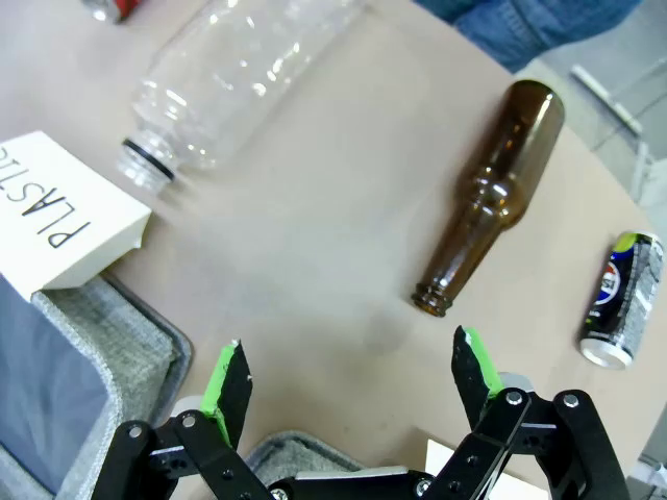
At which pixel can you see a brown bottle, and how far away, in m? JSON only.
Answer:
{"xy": [490, 199], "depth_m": 0.227}

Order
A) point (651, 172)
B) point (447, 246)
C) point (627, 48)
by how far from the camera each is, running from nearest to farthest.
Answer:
point (447, 246) → point (627, 48) → point (651, 172)

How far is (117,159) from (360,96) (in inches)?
7.36

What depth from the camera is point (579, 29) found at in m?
0.275

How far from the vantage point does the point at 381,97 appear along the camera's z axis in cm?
27.0

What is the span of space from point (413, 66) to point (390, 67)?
0.020 m

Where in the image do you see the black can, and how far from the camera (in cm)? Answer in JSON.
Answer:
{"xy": [622, 300], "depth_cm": 24.2}

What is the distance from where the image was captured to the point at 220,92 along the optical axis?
0.254 m

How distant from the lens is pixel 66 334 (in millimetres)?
138

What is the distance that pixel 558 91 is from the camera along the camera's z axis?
1.238 meters

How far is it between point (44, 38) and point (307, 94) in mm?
275

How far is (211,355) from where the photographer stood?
0.239 meters

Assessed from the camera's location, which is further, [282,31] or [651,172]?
[651,172]

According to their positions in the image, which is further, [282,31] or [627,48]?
[627,48]

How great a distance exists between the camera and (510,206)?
0.227 meters

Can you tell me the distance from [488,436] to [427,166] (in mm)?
221

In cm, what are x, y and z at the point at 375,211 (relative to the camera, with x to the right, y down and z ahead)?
(2.9, -3.1, 26.1)

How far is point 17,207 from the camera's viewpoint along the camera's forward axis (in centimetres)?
15.7

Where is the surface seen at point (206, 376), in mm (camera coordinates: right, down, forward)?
(-85, 80, 237)
